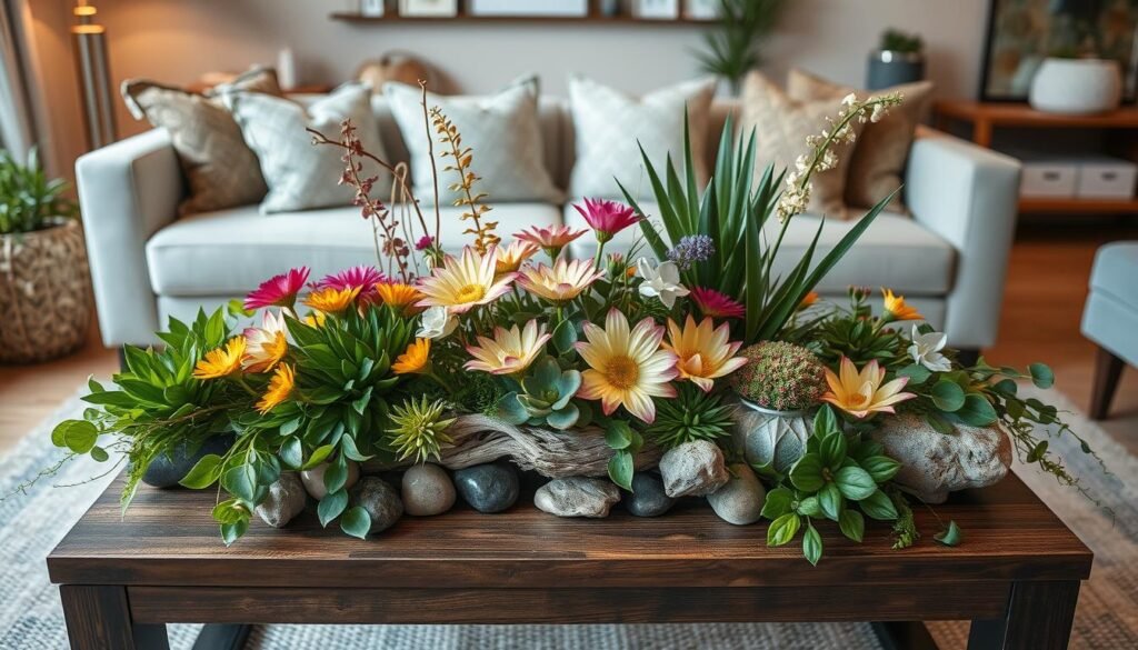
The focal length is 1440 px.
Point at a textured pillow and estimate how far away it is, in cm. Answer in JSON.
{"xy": [486, 139], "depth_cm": 326.8}
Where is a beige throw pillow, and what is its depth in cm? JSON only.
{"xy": [206, 138], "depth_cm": 319.7}
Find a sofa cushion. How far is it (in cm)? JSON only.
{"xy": [289, 243], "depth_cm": 300.4}
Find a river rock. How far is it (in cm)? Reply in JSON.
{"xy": [944, 456], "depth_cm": 186.3}
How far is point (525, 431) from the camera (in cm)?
188.0
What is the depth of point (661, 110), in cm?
333.6
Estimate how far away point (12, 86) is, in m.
3.783
